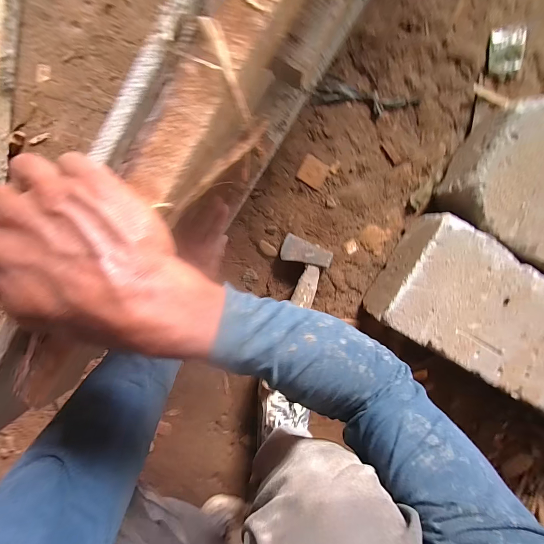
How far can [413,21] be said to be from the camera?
46.6 cm

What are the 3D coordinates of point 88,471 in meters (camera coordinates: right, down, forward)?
(-0.157, 0.170, 0.236)

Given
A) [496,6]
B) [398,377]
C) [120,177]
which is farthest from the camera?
[496,6]

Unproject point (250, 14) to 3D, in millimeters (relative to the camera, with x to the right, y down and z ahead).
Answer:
(-13, -157, 168)

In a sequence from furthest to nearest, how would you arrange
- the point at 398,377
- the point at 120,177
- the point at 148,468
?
the point at 148,468, the point at 398,377, the point at 120,177

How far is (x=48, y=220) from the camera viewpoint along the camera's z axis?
14.5 cm

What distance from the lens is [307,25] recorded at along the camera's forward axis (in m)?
0.278

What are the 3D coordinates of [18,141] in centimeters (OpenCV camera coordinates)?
(-45.4, -23.5, 49.4)

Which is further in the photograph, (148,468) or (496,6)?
(148,468)

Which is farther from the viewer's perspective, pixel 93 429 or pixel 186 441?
pixel 186 441

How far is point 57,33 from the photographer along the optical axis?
47.7 centimetres

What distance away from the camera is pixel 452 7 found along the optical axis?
462mm

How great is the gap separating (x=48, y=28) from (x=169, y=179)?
56.1cm

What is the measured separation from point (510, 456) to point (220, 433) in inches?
25.07

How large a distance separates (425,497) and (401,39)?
629mm

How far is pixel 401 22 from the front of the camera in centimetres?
46.6

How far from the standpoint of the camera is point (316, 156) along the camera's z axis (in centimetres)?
48.7

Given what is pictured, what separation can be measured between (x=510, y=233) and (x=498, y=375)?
0.238m

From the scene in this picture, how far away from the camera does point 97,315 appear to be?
142 mm

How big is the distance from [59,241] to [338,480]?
218 millimetres

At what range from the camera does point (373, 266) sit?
20.78 inches

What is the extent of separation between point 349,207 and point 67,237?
0.450 meters

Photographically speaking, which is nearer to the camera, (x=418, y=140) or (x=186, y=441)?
(x=418, y=140)
